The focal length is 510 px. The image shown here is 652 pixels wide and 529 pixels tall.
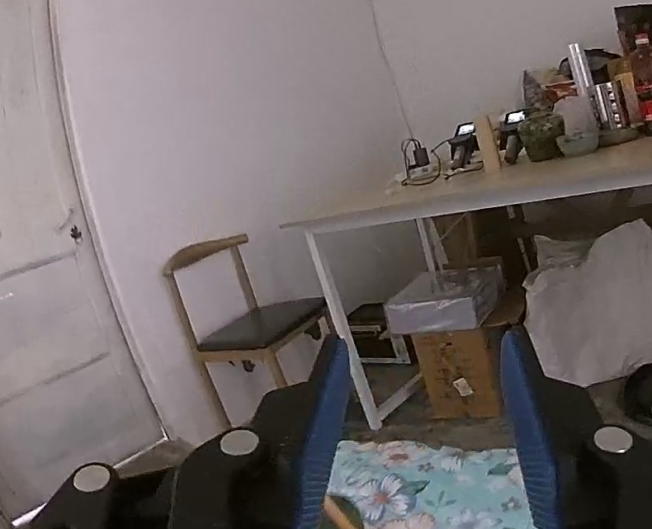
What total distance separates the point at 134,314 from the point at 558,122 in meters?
1.555

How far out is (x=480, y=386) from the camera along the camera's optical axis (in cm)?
144.5

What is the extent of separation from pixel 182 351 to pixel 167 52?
1.170m

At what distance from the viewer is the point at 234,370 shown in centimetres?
190.1

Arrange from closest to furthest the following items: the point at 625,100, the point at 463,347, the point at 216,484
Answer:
the point at 216,484 < the point at 625,100 < the point at 463,347

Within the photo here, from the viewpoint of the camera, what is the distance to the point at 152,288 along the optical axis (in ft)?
5.993

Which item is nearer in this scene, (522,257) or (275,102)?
(522,257)

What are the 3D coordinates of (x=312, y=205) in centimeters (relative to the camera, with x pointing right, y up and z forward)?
(-6.3, 26.5, 227.5)

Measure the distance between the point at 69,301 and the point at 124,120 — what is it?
0.699 meters

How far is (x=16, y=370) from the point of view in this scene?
61.87 inches

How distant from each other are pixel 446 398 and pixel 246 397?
801mm

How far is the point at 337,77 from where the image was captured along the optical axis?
2432 millimetres

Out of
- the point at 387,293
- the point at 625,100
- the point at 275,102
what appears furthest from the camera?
the point at 387,293

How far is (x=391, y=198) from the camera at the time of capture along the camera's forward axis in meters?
1.364

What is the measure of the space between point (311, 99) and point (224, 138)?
0.522 metres

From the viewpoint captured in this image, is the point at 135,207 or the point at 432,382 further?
the point at 135,207

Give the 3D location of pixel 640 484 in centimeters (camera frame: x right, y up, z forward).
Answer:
(4.4, -3.4, 5.9)

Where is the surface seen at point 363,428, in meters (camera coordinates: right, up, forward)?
(0.112, -0.554, 1.652)

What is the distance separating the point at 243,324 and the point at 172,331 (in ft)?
0.939

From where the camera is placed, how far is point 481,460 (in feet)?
1.586

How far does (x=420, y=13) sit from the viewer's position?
2.388 metres

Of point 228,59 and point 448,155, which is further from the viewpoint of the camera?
point 228,59

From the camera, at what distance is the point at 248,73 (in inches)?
83.19
